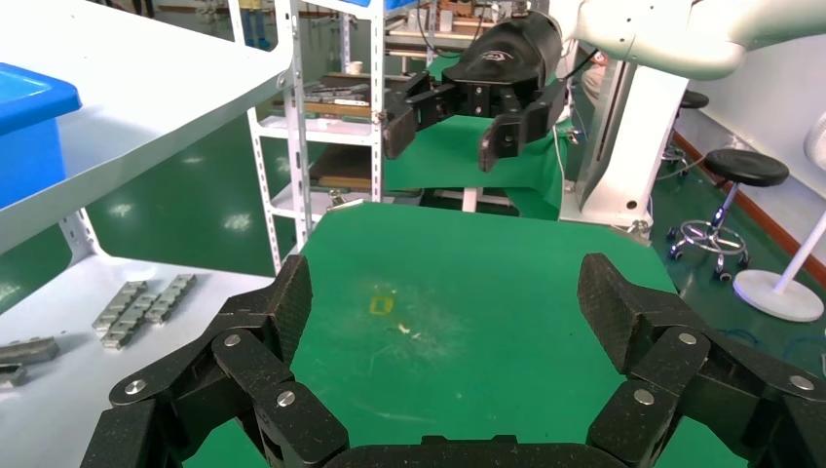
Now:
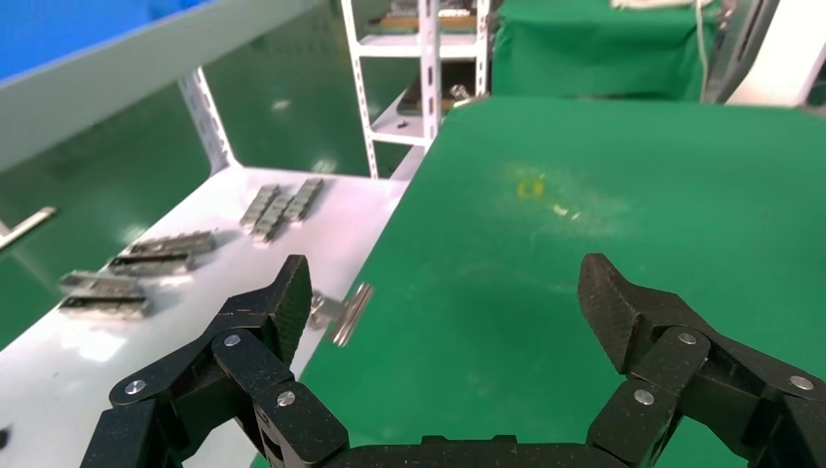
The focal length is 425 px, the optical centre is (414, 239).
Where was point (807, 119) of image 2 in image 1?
[618, 239]
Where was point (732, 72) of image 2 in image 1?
[592, 173]
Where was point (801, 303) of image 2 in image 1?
[583, 424]
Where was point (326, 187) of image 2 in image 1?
[198, 285]
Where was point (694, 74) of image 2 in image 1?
[554, 178]
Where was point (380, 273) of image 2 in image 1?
hidden
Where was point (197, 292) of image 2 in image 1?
[22, 412]
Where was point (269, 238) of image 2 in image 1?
[123, 343]
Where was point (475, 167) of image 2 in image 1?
[335, 279]
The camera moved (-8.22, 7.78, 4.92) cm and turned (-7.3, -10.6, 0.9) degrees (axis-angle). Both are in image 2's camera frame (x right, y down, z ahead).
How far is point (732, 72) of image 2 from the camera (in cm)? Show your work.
Same point in image 1: (592, 173)
Lens distortion: small
With the camera's turn undone = (592, 173) rotated by (7.3, 10.6, -0.9) degrees = (699, 102)
Parallax in x = 699 - 732 = -33 px
Pixels from centre = 699 - 414 = 285 px
Depth = (focal length * move right - pixels from centre * move ahead) / parallax = (425 * (-8.22) - 285 * 4.92) / (-33) = (-3493.5 - 1402.2) / (-33) = -4895.7 / (-33) = 148.4 cm
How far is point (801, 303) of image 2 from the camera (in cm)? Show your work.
Same point in image 1: (583, 424)
Lens distortion: small
With the camera's turn undone = (583, 424) rotated by (7.3, 10.6, -0.9) degrees = (674, 373)
Parallax in x = 674 - 801 = -127 px
Pixels from centre = 674 - 414 = 260 px
Depth = (focal length * move right - pixels from centre * move ahead) / parallax = (425 * (-8.22) - 260 * 4.92) / (-127) = (-3493.5 - 1279.2) / (-127) = -4772.7 / (-127) = 37.6 cm
